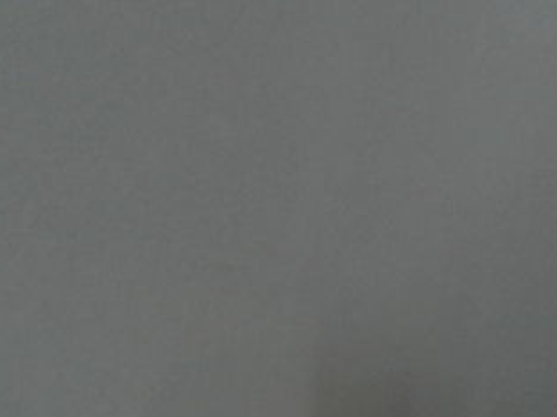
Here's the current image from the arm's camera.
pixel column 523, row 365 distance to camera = 6.9 inches
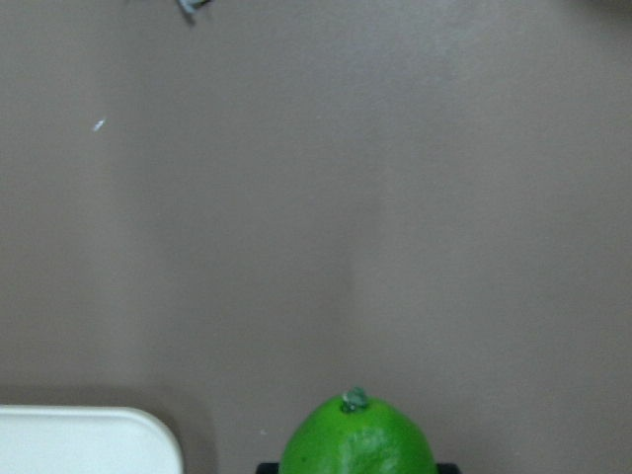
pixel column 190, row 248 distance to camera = 10.3 inches
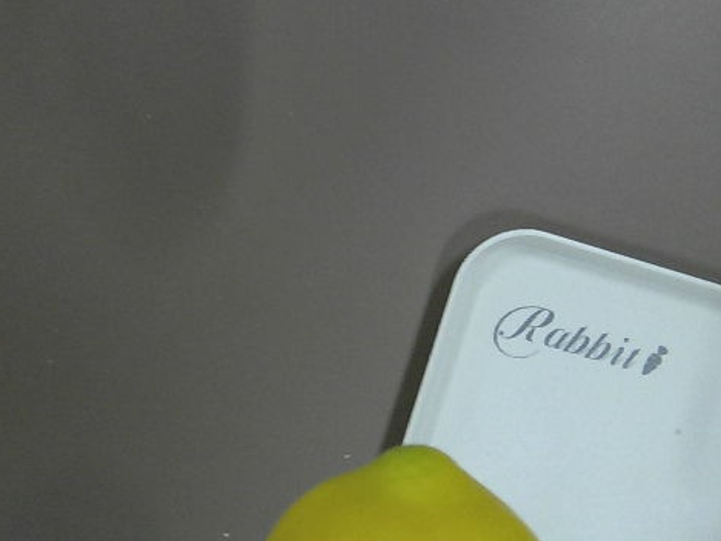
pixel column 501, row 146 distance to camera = 13.4 inches
